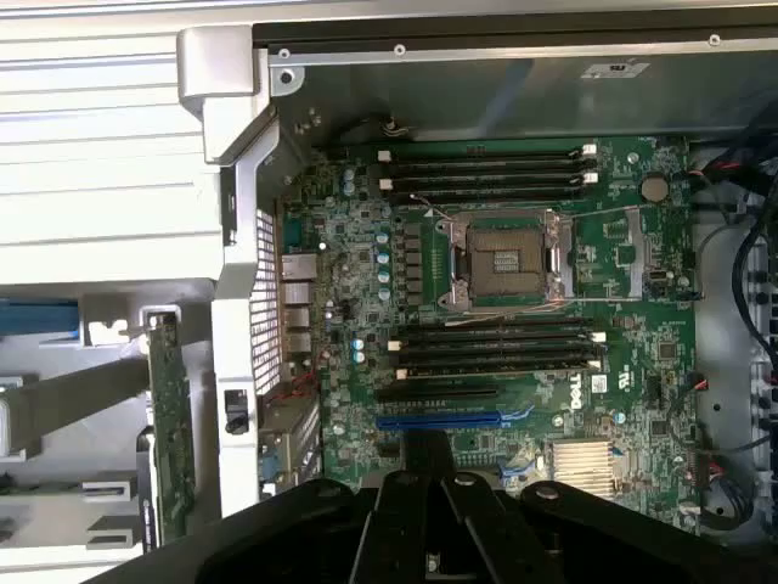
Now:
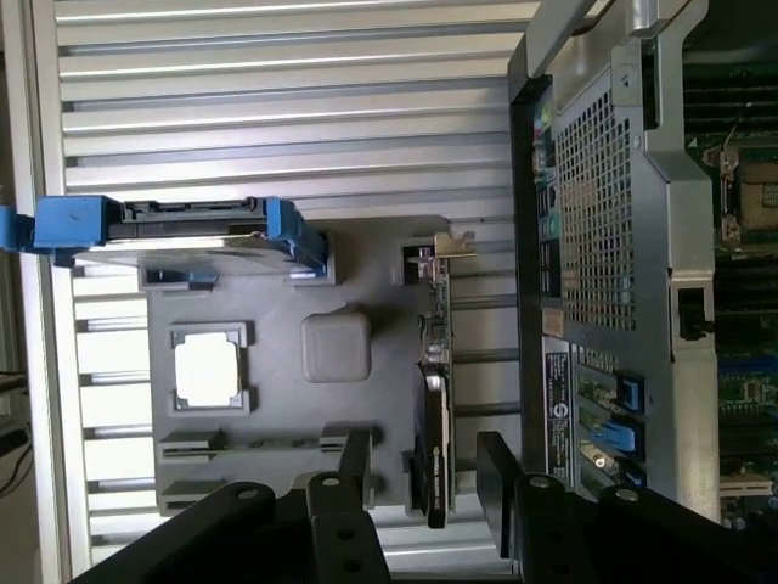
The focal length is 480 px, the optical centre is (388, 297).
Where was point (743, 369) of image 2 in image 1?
[475, 422]
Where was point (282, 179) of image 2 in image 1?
[61, 242]
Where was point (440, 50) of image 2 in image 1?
hidden
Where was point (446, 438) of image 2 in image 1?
[155, 492]
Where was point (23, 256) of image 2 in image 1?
out of view
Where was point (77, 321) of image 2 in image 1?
out of view
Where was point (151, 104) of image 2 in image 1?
out of view
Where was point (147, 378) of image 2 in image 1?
out of view
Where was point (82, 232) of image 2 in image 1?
out of view
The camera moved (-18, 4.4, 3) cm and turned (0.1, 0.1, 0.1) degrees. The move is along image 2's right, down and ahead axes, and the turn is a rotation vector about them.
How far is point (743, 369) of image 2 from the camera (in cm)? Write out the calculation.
Match in image 1: (475, 422)
Lens distortion: small
Without the rotation = (475, 422) rotated by (-0.1, -0.1, -0.1) degrees = (474, 423)
Shift in x = 474 - 743 = -269 px
Pixels from centre = 474 - 388 = 86 px
Depth = (focal length · move right - pixels from centre · move ahead) / shift = (480 · (-18) - 86 · 3) / (-269) = (-8640 - 258) / (-269) = -8898 / (-269) = 33.1 cm
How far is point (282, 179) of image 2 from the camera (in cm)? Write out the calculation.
Match in image 1: (61, 242)
Lens distortion: small
Without the rotation = (61, 242) rotated by (-0.1, -0.1, -0.1) degrees = (60, 243)
Shift in x = 60 - 282 = -222 px
Pixels from centre = 60 - 388 = -328 px
Depth = (focal length · move right - pixels from centre · move ahead) / shift = (480 · (-18) - (-328) · 3) / (-222) = (-8640 - (-984)) / (-222) = -7656 / (-222) = 34.5 cm
